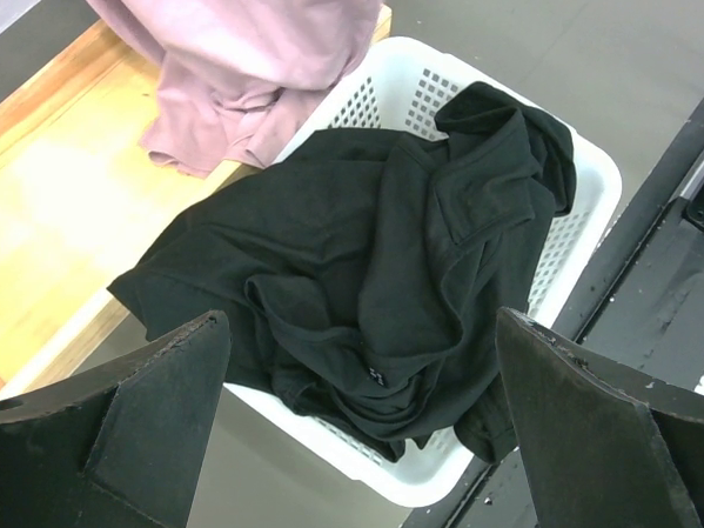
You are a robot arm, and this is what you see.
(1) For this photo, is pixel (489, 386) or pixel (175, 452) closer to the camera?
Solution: pixel (175, 452)
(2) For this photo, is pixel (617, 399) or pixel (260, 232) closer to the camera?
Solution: pixel (617, 399)
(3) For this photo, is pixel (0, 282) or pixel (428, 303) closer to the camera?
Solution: pixel (428, 303)
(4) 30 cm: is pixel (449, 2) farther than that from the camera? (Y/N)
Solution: Y
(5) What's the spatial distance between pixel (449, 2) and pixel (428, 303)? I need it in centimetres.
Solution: about 43.8 cm
